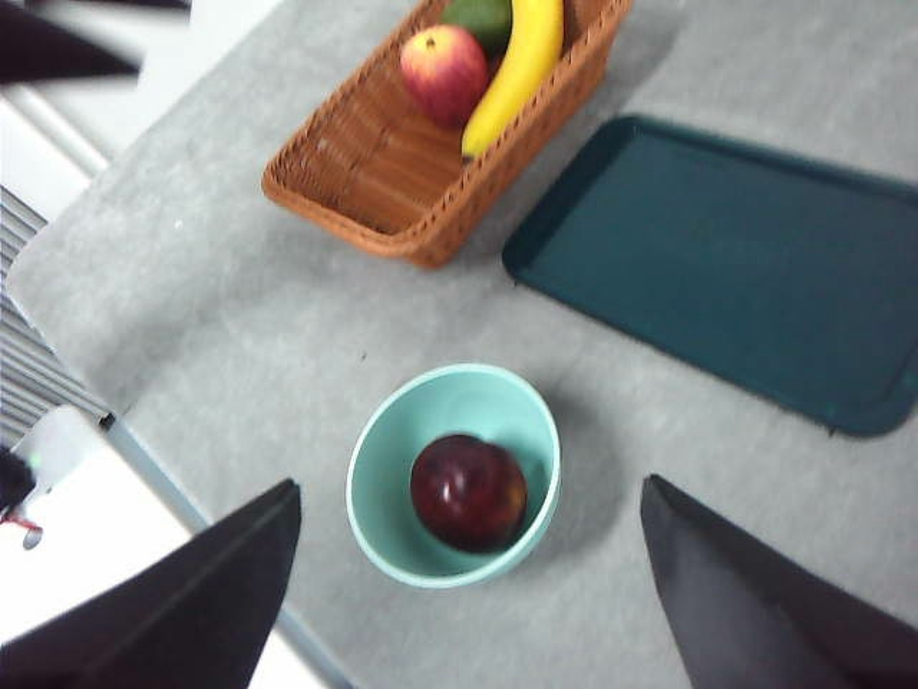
1. teleop check: sideways distance from claw to the plum?
Left by 1mm.
2. What is the depth gap between the gripper fingertips and the plum, along the approach direction only?
167mm.
3. Along the gripper's axis, how far is the mint-green bowl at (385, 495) ahead of the jaws?
203mm.
4. left or right of the gripper, the mint-green bowl?
Left.
